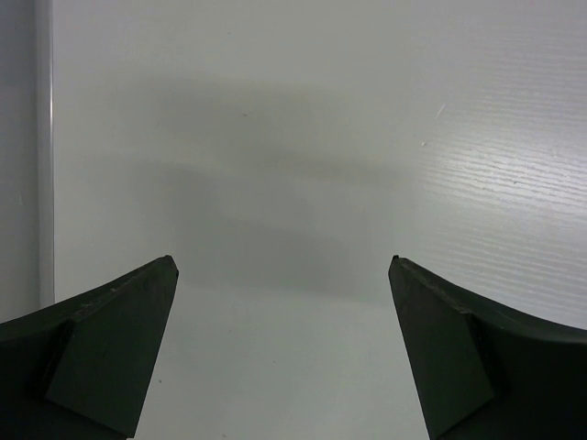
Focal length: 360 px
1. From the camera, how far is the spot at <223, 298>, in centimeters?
26.9 cm
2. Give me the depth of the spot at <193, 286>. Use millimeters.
274 mm
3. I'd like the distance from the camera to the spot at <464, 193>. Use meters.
0.216 m
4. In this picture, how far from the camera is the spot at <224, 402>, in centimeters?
28.6 cm
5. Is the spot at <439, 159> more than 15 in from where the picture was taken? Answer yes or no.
No
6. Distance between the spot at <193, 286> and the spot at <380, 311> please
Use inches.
5.5 in
